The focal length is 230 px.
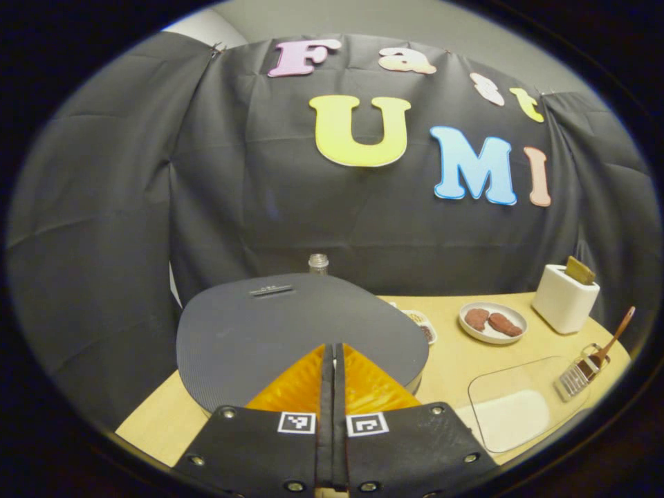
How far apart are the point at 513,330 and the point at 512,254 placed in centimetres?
47.5

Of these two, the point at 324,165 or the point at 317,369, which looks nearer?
the point at 317,369

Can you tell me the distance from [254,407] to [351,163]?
0.714 metres

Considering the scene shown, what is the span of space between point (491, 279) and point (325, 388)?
3.097ft

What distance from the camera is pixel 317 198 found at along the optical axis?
688 millimetres

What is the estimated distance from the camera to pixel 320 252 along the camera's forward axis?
0.742 metres

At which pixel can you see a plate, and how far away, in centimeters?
[491, 321], 48.2 centimeters

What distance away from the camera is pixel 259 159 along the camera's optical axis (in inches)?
26.38

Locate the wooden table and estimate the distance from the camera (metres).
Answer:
(444, 366), 0.372 metres

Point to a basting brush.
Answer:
(615, 338)

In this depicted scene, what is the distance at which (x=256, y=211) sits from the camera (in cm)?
70.7

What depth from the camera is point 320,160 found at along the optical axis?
0.659 meters

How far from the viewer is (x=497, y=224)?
69.0cm

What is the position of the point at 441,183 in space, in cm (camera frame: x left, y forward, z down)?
(-37.7, 66.5, -25.7)

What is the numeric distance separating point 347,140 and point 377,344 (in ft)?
2.270

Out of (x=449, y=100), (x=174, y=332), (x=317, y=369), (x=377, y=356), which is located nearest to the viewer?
(x=317, y=369)

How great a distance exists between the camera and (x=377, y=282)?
776 mm

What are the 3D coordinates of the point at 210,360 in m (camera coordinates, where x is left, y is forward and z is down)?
(0.104, 0.145, 0.107)

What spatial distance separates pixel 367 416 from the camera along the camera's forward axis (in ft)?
0.214

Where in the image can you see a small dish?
[425, 326]

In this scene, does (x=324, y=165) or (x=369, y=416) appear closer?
(x=369, y=416)
